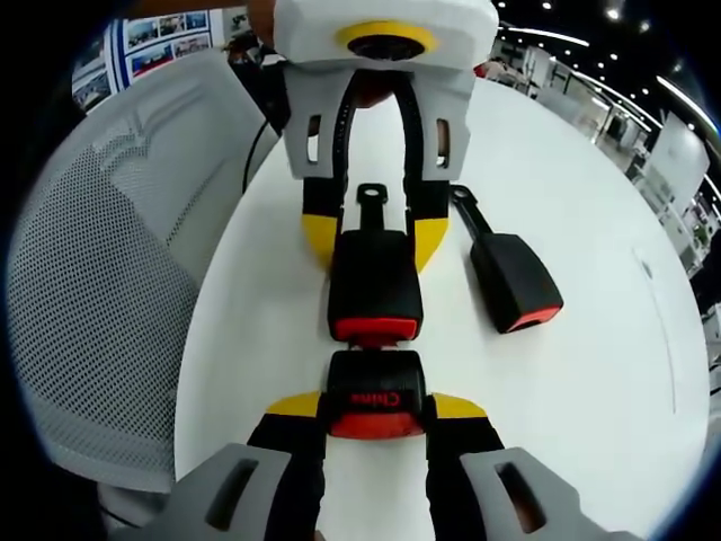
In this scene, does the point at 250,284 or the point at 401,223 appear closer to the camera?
the point at 250,284

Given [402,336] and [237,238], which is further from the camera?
[237,238]

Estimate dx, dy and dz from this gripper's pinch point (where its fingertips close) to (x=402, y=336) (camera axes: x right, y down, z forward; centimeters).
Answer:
(1.5, -3.0, 0.5)

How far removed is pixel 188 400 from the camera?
11.6 cm

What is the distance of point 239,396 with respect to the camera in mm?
123

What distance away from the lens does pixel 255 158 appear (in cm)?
26.8

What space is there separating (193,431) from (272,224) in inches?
7.17

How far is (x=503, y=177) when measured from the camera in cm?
26.0

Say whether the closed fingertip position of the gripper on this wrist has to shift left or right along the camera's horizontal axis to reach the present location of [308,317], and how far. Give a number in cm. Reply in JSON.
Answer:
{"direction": "left", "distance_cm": 4.4}

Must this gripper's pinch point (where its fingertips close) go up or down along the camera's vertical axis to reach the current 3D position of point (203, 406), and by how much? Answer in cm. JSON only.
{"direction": "down", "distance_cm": 2.3}

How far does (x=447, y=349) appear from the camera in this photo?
144mm

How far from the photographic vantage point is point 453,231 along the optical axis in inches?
7.86

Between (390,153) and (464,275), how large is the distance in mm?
188

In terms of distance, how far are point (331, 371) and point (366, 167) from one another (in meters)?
0.22

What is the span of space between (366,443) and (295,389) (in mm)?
53

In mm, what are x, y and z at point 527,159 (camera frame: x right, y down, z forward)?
(275, -208, 308)

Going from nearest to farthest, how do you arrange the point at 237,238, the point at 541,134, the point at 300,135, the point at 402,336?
the point at 300,135, the point at 402,336, the point at 237,238, the point at 541,134

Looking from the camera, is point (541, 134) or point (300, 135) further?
point (541, 134)

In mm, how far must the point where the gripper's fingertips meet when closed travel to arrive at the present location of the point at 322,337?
47

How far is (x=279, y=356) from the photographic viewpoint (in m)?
0.14

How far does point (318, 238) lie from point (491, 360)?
0.14 metres

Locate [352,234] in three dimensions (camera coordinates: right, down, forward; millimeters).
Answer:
(-11, -30, 159)

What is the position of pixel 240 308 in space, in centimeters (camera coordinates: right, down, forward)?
(-9.3, 2.1, 15.6)

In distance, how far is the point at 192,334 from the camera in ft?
0.47

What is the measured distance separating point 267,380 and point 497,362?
150 millimetres

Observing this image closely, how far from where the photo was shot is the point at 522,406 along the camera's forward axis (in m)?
0.12

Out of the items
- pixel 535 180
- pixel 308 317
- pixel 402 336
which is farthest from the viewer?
pixel 535 180
